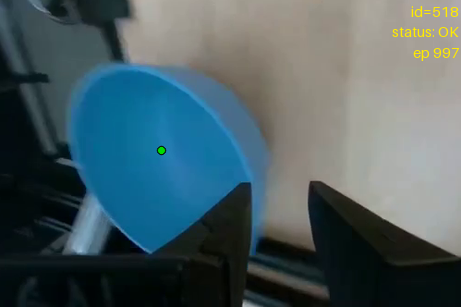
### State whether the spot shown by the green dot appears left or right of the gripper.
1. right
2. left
2

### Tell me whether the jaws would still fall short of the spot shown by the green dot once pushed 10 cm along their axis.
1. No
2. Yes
2

